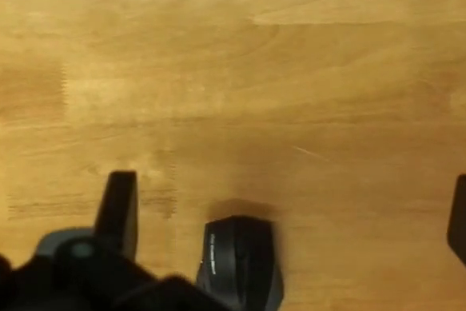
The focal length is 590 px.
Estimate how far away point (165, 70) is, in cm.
44.5
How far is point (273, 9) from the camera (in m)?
0.433
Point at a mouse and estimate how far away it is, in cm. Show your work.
Position in the image: (238, 260)
Opposite edges: (200, 262), (282, 276)
Apparent span = √((282 − 200)² + (276 − 262)²) = 83 px
True span ≈ 6.9 cm
Depth = focal length × true span / apparent span = 590 × 6.9 / 83 = 49.0 cm
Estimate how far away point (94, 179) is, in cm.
46.7
